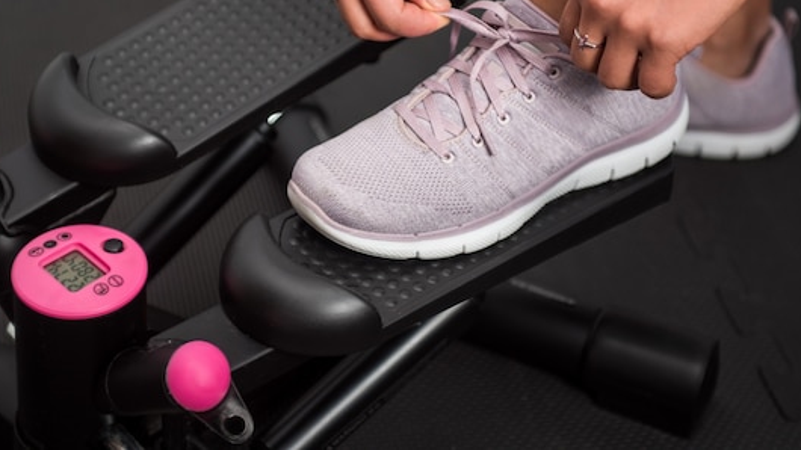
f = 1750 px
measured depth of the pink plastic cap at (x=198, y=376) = 93 cm
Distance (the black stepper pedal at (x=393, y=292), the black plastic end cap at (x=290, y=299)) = 7 cm
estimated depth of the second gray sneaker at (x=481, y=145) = 108 cm
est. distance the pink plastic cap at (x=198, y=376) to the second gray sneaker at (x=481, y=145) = 25 cm
